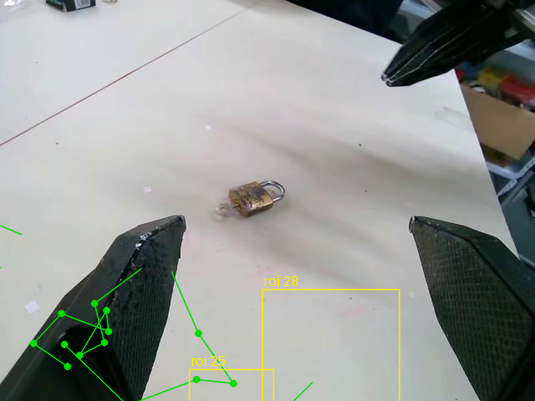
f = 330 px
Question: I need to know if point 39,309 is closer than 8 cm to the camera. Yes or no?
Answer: No.

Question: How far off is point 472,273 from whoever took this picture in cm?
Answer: Around 7.2 cm.

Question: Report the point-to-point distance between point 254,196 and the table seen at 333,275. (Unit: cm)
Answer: Around 7.0 cm.

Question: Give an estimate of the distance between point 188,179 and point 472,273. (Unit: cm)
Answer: Around 18.3 cm.

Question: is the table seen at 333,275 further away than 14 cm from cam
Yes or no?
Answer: Yes.

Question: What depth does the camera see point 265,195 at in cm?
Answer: Around 22.1 cm.

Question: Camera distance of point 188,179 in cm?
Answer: Around 22.3 cm.

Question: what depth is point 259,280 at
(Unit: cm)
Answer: Around 18.4 cm.

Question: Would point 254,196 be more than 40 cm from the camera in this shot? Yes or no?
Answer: No.

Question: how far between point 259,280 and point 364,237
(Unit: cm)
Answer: Around 8.5 cm.

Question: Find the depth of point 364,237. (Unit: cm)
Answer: Around 22.7 cm.

